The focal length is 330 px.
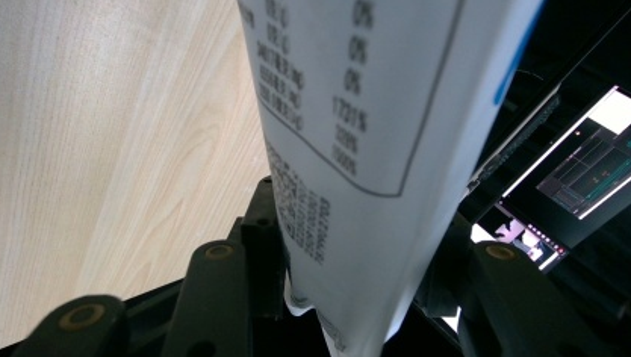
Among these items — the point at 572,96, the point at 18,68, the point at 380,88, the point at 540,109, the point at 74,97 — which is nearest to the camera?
the point at 380,88

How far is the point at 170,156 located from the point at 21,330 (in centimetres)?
19.4

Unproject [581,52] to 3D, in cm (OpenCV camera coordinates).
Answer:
(88.9, -42.2, 109.7)

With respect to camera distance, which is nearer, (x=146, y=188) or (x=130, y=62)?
(x=130, y=62)

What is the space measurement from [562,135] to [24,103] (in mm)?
1580

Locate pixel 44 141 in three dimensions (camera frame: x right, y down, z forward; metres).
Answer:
(-0.149, -0.020, 0.178)

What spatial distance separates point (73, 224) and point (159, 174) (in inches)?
2.61

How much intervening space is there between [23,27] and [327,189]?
0.17 metres

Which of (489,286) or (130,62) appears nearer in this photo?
(489,286)

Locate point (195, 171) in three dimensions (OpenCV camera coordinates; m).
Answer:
(-0.104, -0.006, 0.284)

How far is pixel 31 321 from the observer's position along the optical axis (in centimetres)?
26.8

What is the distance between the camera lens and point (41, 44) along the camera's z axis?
0.15 meters

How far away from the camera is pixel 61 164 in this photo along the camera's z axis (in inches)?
7.60

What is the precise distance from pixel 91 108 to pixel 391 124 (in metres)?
0.20

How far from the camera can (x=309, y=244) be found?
7.1 centimetres

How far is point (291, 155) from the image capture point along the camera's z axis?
0.06 m

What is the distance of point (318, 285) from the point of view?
7.7cm

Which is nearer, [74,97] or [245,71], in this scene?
[74,97]

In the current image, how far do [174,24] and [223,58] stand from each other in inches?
1.68

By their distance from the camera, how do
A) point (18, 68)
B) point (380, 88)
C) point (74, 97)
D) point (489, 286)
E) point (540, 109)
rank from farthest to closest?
point (540, 109) > point (74, 97) > point (18, 68) > point (489, 286) > point (380, 88)

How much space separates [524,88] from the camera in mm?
1127

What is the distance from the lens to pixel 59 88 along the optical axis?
0.17m

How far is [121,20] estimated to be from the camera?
16.4cm
